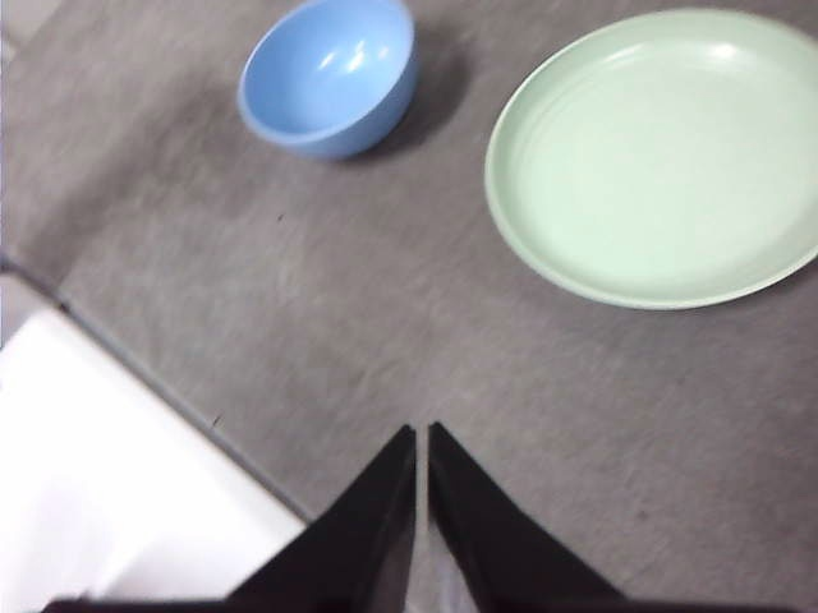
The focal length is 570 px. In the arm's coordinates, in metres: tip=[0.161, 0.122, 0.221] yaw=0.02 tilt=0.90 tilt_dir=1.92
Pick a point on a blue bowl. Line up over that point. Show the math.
Blue bowl: at (330, 75)
Spot straight below the gripper: (566, 534)
Gap right in the picture ≈ -0.147 m
Gap up in the picture ≈ 0.348 m
Picture right, in the arm's axes = (cos(yaw), sin(yaw)) = (cos(0.02), sin(0.02)) = (1.000, 0.020)
Picture up, in the arm's axes = (-sin(yaw), cos(yaw)) = (-0.020, 1.000)
Move = gap right * picture right + gap up * picture up = -0.147 * (1.000, 0.020) + 0.348 * (-0.020, 1.000) = (-0.154, 0.345) m
New position = tip + move = (0.161, 0.122) + (-0.154, 0.345) = (0.007, 0.467) m
Distance to move = sqrt((-0.154)^2 + 0.345^2) = 0.378 m
Already lined up (within 0.02 m)? 0.378 >= 0.02, so no
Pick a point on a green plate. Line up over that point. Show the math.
Green plate: at (652, 158)
Spot straight below the gripper: (566, 534)
Gap right in the picture ≈ 0.075 m
Gap up in the picture ≈ 0.212 m
Picture right, in the arm's axes = (cos(yaw), sin(yaw)) = (cos(0.02), sin(0.02)) = (1.000, 0.020)
Picture up, in the arm's axes = (-sin(yaw), cos(yaw)) = (-0.020, 1.000)
Move = gap right * picture right + gap up * picture up = 0.075 * (1.000, 0.020) + 0.212 * (-0.020, 1.000) = (0.071, 0.213) m
New position = tip + move = (0.161, 0.122) + (0.071, 0.213) = (0.232, 0.335) m
Distance to move = sqrt(0.071^2 + 0.213^2) = 0.225 m
Already lined up (within 0.02 m)? 0.225 >= 0.02, so no
